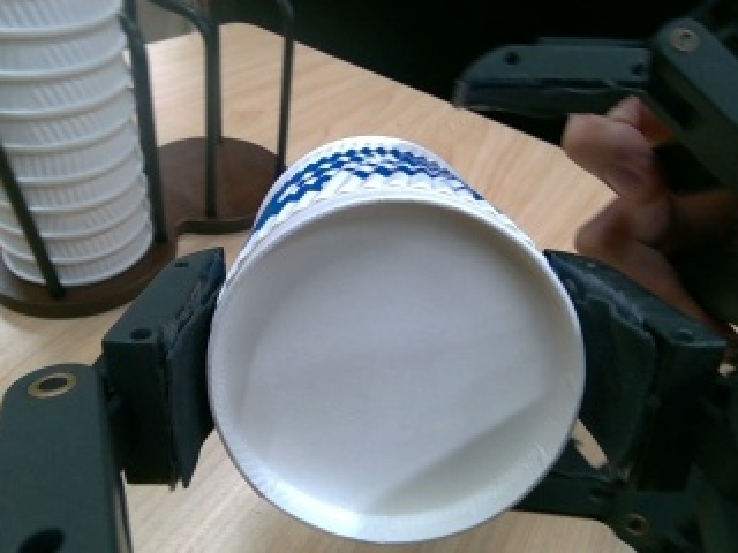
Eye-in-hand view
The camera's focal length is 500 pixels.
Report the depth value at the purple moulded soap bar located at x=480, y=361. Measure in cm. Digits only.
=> not visible
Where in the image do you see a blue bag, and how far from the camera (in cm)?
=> blue bag not found
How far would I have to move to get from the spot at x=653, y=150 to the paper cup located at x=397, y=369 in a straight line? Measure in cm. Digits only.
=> 10.7
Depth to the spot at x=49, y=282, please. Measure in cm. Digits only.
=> 23.7
